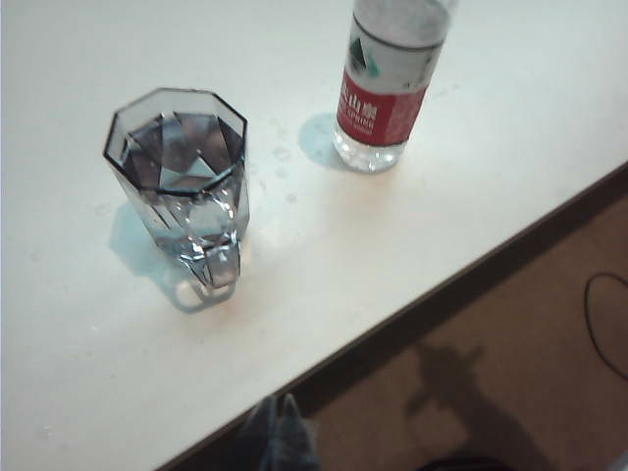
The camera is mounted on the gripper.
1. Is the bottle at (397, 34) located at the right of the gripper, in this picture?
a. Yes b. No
a
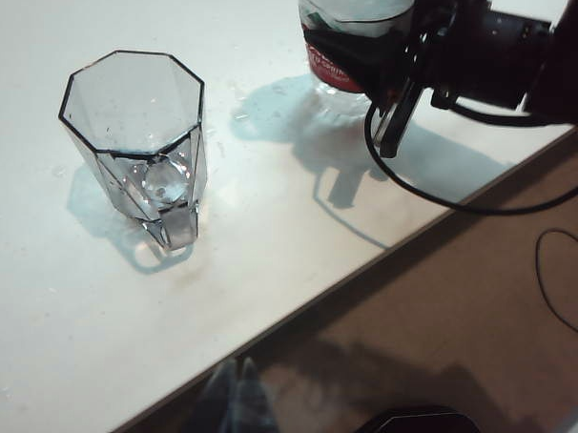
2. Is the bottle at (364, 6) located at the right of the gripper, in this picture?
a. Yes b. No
a
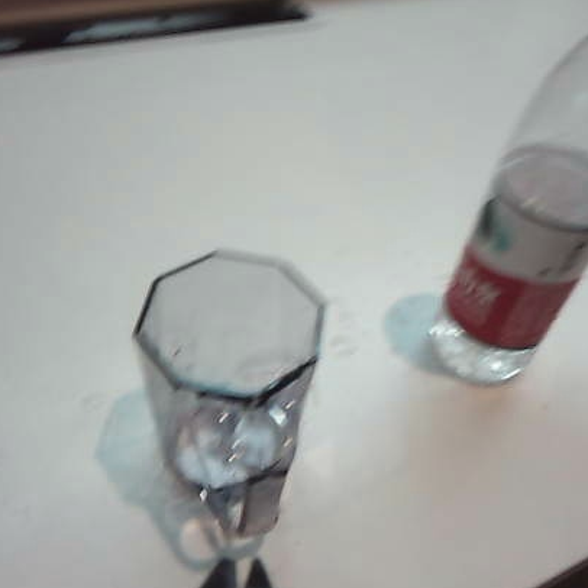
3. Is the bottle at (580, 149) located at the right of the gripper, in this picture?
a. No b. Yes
b
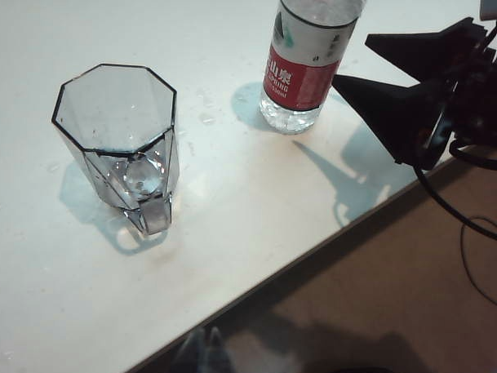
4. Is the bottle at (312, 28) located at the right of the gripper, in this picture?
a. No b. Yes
b
